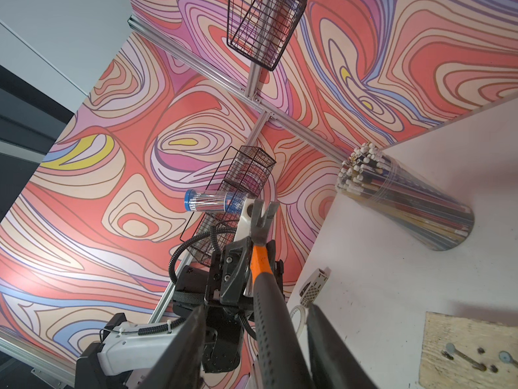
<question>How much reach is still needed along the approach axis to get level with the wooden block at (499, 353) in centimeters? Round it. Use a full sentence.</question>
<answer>The approach-axis offset between the TCP and the wooden block at (499, 353) is 6cm.</answer>
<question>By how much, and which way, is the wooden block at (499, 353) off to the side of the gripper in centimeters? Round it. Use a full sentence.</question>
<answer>For the fingers to line up with the wooden block at (499, 353), the hand should shift 23cm to the right.</answer>
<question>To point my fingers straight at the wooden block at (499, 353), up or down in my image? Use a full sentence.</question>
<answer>The gripper, to aim squarely at the wooden block at (499, 353), must move in the image down.</answer>
